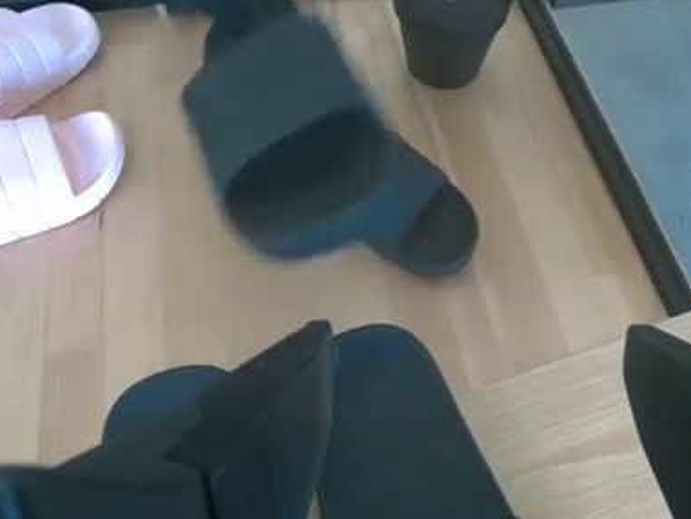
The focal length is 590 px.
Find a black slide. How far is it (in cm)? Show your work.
Location: (325, 184)
Edges: (238, 228), (377, 114)
Apparent size = sqrt((377 - 238)**2 + (228 - 114)**2) = 180 px
Actual size ~ 7.9 cm
Distance = focal length * actual size / apparent size = 590 * 7.9 / 180 = 25.9 cm
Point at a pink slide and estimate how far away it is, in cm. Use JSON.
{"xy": [31, 175], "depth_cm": 49.4}
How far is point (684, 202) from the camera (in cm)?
174.3
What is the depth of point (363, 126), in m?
0.258
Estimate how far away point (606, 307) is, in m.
0.531
